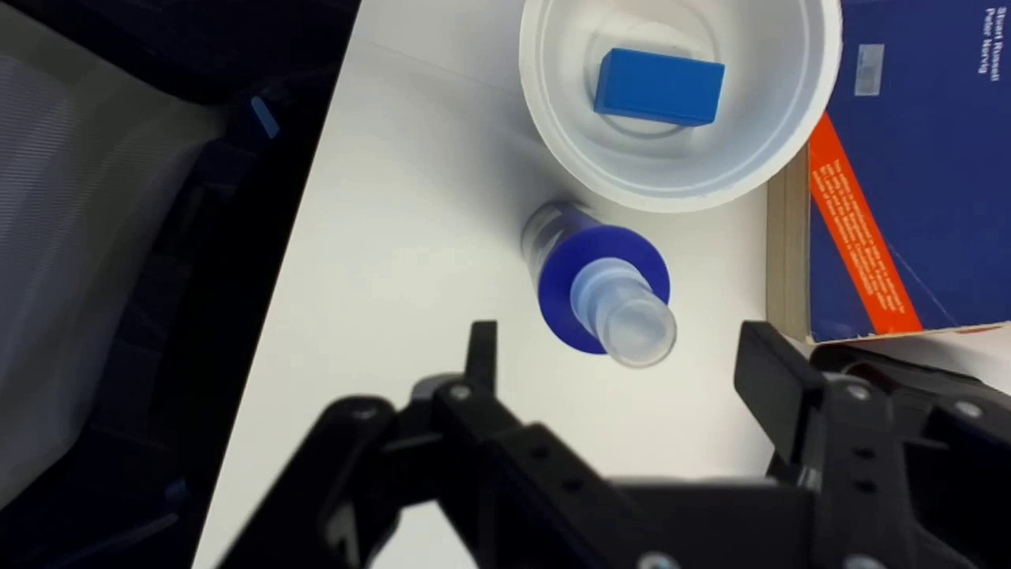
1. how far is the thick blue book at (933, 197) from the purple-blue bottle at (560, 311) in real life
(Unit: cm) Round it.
approx. 23 centimetres
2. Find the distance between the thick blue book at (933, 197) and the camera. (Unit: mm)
approx. 314 millimetres
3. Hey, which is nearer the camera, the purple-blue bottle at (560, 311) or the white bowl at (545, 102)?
the purple-blue bottle
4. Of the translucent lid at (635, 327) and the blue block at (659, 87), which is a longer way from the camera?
the blue block
